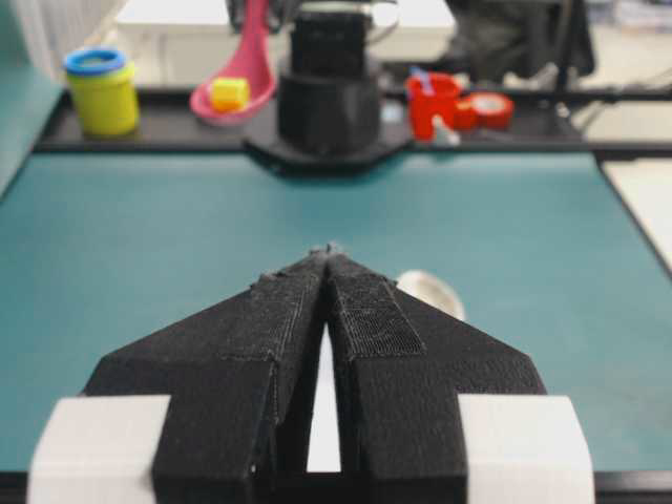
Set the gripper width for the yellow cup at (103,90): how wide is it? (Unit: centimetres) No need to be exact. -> 7 cm
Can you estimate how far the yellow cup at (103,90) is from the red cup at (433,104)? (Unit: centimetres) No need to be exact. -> 36 cm
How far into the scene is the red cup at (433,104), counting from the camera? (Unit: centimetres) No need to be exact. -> 76 cm
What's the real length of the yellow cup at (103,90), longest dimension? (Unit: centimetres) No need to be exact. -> 10 cm
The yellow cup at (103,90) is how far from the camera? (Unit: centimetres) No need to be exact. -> 71 cm
